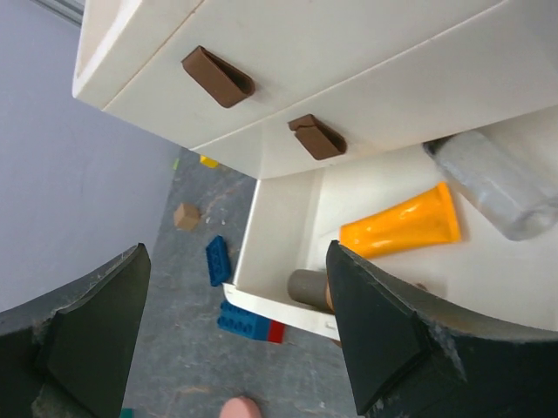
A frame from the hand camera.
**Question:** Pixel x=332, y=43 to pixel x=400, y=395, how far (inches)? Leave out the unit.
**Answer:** 5.5

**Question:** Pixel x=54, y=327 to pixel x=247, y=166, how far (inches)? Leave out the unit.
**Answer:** 10.4

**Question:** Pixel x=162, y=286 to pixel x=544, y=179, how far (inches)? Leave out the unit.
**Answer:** 21.3

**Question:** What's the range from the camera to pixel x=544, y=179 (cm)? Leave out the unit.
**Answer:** 24.4

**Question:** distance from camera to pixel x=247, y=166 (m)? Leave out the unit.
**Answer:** 0.327

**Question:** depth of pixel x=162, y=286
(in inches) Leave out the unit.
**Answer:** 24.5

